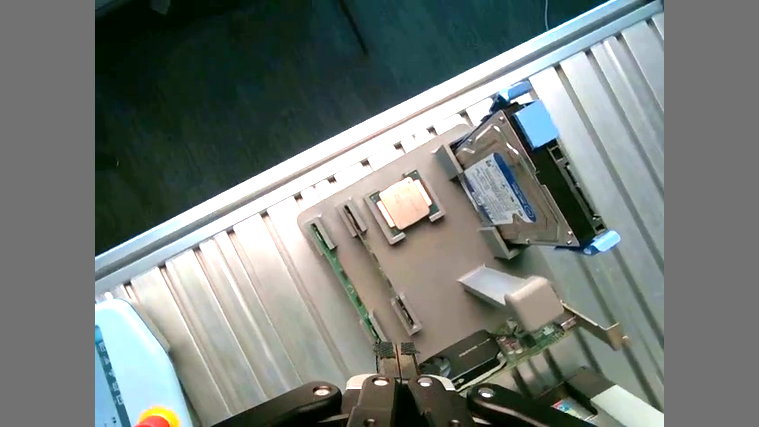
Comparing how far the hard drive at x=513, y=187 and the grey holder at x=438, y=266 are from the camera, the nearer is the hard drive.
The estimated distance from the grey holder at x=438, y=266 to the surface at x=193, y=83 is 123.5 centimetres.
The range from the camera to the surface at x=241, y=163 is 120.2 centimetres.
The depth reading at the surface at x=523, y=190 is 24.7 centimetres.
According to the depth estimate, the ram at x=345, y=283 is 34.2 centimetres from the camera.
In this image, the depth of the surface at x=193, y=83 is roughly 122.3 centimetres.
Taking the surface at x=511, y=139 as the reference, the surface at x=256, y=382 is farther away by 13.1 centimetres.
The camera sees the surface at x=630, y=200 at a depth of 38.4 centimetres.
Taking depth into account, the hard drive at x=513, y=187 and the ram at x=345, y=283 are 17.8 centimetres apart.
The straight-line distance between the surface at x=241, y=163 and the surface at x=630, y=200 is 112.5 centimetres.
